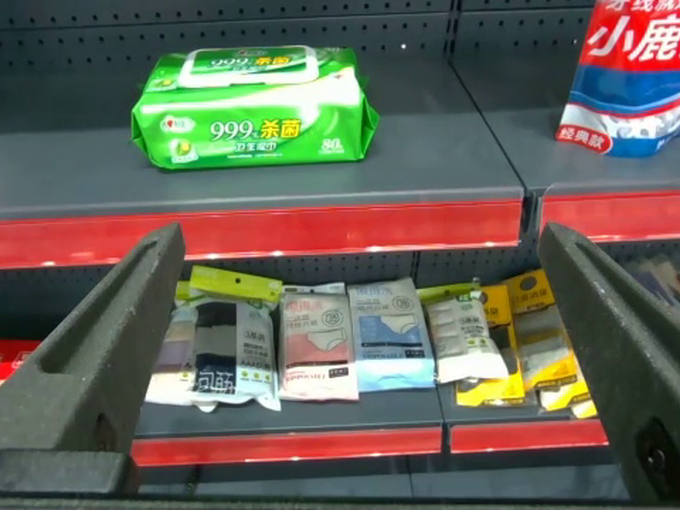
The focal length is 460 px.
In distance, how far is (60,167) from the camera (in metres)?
0.41

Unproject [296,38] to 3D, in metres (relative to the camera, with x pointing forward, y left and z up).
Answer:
(0.579, 0.055, 0.271)

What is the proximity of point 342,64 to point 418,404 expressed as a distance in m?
0.51

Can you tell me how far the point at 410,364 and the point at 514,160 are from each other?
1.294ft

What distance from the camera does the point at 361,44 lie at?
1.931 feet

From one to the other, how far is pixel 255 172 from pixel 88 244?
14.9 cm

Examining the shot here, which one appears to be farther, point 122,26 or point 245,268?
point 245,268

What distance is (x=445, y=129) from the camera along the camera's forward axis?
18.08 inches

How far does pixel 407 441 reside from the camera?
697 millimetres

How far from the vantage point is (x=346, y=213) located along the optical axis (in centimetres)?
36.9

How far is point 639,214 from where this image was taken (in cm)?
39.4

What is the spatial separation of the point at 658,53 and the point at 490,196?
0.17 meters

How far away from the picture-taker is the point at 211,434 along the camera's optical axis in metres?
0.67

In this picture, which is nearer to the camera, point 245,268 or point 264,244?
point 264,244

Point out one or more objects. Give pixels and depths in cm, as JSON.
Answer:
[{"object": "green wipes", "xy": [250, 109], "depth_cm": 37.3}]

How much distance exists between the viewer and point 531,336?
0.76 m

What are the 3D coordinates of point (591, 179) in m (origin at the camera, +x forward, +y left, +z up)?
(0.392, -0.208, 0.063)

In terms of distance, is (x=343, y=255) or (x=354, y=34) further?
(x=343, y=255)
